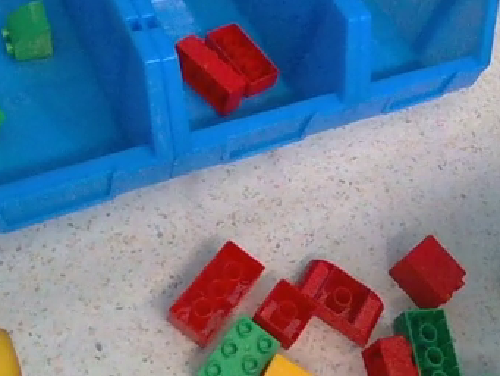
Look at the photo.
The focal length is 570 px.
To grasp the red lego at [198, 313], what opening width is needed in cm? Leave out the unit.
3.1

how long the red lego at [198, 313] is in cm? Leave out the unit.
6.6

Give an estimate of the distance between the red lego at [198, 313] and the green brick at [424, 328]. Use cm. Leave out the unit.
15.8

